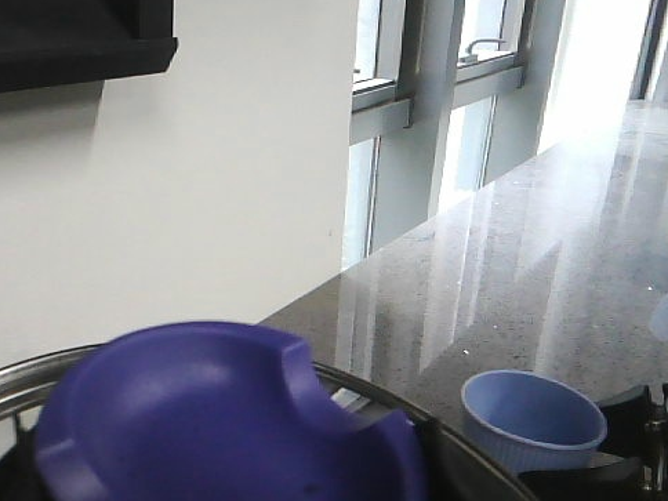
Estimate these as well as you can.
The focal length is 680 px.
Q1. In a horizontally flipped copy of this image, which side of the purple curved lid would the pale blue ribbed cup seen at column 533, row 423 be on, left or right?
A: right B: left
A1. B

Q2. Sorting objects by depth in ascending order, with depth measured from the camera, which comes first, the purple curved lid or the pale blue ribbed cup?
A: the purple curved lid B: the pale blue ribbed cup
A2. A

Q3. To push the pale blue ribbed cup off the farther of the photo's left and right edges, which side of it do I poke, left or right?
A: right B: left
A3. A

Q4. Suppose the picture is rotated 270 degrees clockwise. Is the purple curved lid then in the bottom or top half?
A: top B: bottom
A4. B

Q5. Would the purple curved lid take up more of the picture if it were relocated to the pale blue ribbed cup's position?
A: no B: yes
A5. A

